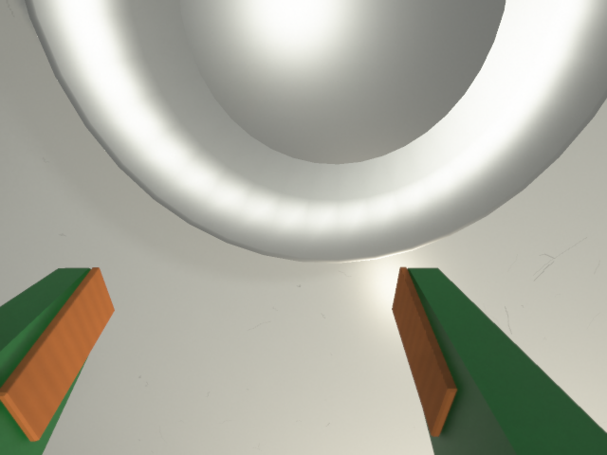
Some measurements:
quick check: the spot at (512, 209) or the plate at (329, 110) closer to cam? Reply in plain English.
Depth-wise, of the spot at (512, 209) and the plate at (329, 110), the nearer is the plate at (329, 110).
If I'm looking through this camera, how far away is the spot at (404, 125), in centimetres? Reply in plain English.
The distance between the lens and the spot at (404, 125) is 17.9 cm.
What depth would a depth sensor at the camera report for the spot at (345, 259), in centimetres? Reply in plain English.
The distance between the camera and the spot at (345, 259) comes out to 19.8 cm.
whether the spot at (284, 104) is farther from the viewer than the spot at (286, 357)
No
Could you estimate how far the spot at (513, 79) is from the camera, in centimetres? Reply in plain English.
The spot at (513, 79) is at a depth of 16.5 cm.
